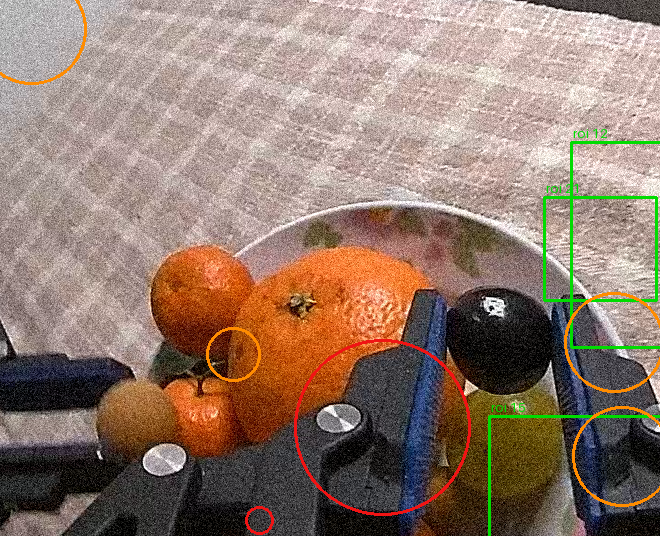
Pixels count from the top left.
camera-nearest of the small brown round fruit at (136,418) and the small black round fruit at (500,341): the small black round fruit
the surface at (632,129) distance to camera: 0.206 meters
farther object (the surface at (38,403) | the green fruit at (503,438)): the surface at (38,403)
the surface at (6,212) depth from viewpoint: 0.405 meters
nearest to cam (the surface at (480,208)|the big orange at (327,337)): the big orange at (327,337)
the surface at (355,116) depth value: 0.280 meters
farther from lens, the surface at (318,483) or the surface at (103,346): the surface at (103,346)
